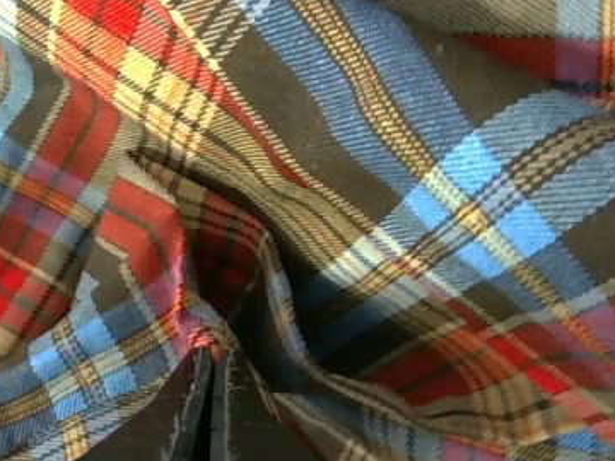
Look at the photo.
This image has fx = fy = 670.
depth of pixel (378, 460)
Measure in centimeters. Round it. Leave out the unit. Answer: 18
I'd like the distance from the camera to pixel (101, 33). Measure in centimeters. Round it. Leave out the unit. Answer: 14
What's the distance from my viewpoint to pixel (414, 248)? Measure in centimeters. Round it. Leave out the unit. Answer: 13
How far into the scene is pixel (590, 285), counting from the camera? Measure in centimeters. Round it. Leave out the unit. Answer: 11
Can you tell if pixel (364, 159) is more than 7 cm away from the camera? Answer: yep
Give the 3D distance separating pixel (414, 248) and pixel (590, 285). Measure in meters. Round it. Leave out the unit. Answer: 0.03
